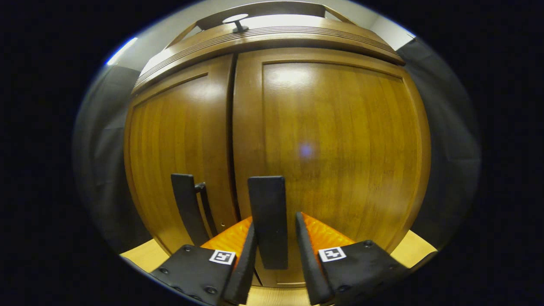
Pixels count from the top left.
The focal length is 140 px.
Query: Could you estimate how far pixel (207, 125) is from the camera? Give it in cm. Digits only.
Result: 14.1
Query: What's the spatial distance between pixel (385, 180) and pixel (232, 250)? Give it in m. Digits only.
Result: 0.186
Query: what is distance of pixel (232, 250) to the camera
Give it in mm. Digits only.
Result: 72
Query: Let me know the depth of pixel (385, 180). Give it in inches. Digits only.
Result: 5.1
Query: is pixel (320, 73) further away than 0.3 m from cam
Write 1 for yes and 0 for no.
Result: 0
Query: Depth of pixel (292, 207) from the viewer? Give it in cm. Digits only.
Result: 14.1
